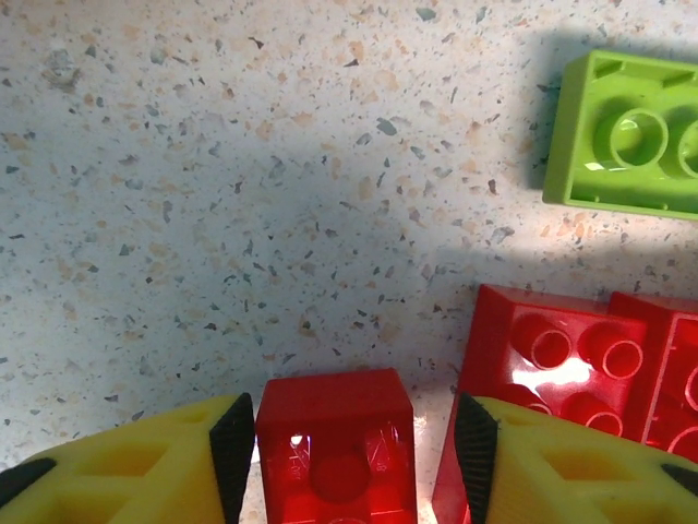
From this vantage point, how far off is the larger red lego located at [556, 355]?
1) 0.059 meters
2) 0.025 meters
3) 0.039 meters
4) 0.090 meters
4

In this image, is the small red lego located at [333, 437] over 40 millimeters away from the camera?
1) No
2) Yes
2

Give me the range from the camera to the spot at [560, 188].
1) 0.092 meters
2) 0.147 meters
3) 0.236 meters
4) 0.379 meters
1

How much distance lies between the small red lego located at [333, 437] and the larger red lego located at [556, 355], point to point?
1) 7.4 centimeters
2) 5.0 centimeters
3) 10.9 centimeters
2

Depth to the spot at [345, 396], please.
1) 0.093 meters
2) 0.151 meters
1

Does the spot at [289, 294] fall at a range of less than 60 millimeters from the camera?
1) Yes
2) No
2

